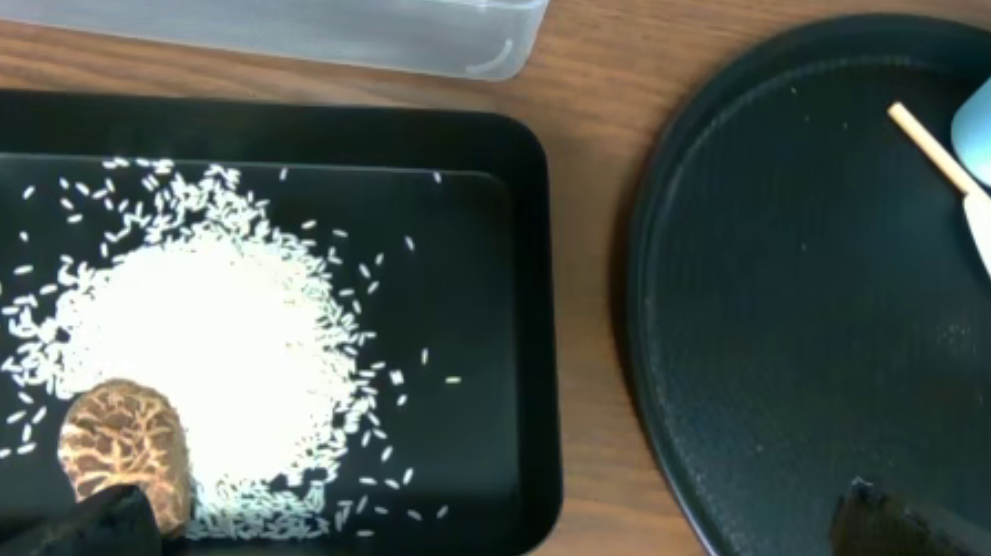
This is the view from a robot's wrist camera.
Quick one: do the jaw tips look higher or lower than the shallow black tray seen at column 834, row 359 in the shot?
lower
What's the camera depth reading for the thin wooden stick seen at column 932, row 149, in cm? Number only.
38.7
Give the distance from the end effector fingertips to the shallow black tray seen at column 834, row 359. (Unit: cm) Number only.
29.7
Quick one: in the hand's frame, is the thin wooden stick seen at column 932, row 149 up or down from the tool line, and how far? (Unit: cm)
down 4.2
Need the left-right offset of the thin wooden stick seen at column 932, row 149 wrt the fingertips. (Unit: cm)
right 23.5
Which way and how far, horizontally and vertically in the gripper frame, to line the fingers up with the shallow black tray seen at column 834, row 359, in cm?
right 16.1; down 12.0
